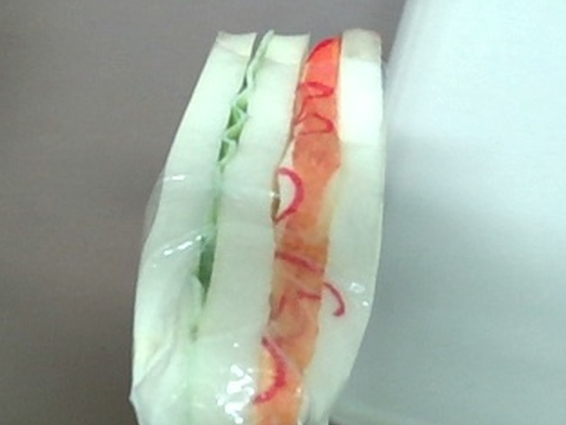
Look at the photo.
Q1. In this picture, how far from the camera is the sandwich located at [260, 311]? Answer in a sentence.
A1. Along the camera's viewing axis, the sandwich located at [260, 311] is 13.5 cm out.

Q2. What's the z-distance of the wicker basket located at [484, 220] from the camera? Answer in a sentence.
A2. No wicker basket in view, so I can't say.

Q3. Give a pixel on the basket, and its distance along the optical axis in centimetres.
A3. I don't see any basket in this image.

